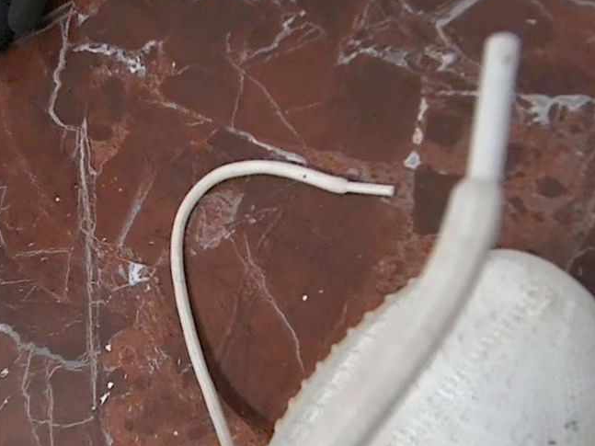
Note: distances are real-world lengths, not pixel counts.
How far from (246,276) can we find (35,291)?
10.9cm

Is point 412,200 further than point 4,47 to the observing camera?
No

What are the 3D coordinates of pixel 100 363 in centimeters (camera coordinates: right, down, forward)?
(-8.6, 5.7, 25.5)

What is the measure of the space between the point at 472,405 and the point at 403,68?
0.433ft

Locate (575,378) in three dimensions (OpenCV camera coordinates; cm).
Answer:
(6.9, 3.9, 17.9)

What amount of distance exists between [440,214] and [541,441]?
8.5 cm

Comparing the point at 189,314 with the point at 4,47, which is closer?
the point at 189,314

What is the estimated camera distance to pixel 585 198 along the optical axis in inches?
8.94

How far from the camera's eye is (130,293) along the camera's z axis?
26.4cm

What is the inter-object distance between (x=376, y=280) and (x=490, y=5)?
0.109m

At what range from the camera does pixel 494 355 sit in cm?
18.9

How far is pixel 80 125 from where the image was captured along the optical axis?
0.311 meters

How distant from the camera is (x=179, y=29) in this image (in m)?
0.313

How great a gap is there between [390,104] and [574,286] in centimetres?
10.2

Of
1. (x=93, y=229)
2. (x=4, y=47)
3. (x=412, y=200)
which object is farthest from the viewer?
(x=4, y=47)

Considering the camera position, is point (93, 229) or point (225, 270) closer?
point (225, 270)

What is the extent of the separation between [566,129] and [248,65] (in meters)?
0.129

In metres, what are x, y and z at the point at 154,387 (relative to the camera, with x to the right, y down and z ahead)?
(-0.059, 0.063, 0.243)

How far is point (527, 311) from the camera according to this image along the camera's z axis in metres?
0.187

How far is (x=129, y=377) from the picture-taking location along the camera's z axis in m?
0.249

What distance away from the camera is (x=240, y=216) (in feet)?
0.860

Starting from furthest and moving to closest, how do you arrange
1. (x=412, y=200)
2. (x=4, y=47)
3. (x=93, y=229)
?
(x=4, y=47) → (x=93, y=229) → (x=412, y=200)

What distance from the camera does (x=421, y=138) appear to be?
25.2cm
